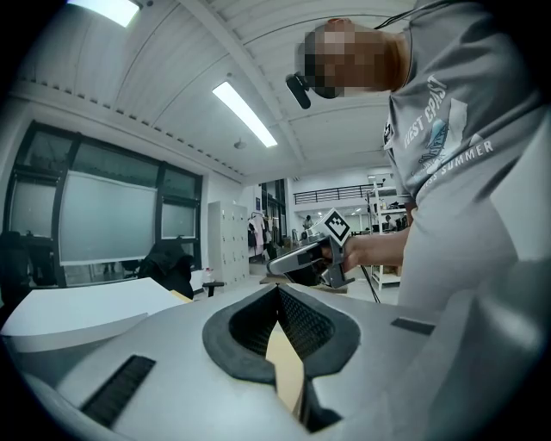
Say the depth of point column 203, row 280. Measure in metres. Reply in plain English.
Its depth is about 2.33 m.
Point column 355, row 285 — depth? Measure in metres. Reply in plain English.
Point column 355, row 285 sits about 2.33 m away.
depth from camera for point column 256, row 219
Measure in metres. Reply in plain English.
Its depth is about 3.94 m.
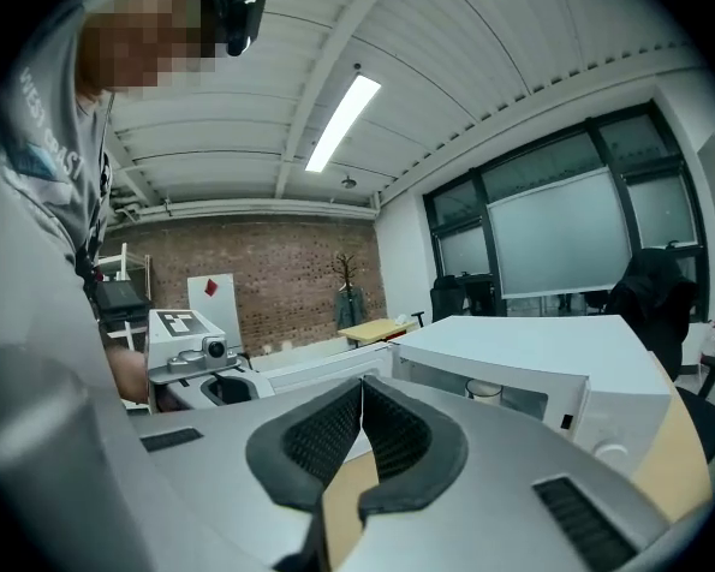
Say the depth of point column 335, row 317. Measure in metres. Reply in plain English.
Its depth is about 3.16 m.
Point column 225, row 262 — depth? Measure in metres. Reply in plain English.
Point column 225, row 262 sits about 2.40 m away.
depth from camera for point column 267, row 245
Measure in metres. Reply in plain English.
Its depth is about 2.73 m.
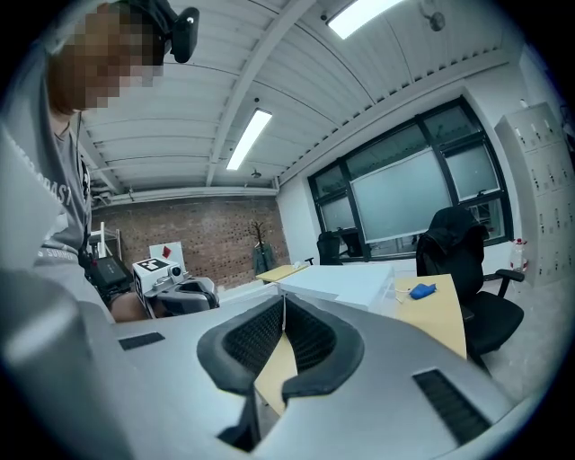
Say the depth of point column 302, row 163. Measure in metres. Reply in plain English.
Its depth is about 2.98 m.
Point column 213, row 219 — depth? Measure in metres. Reply in plain English.
Point column 213, row 219 sits about 2.97 m away.
depth from camera for point column 282, row 290
Measure in metres. Reply in plain English.
Its depth is about 0.62 m.
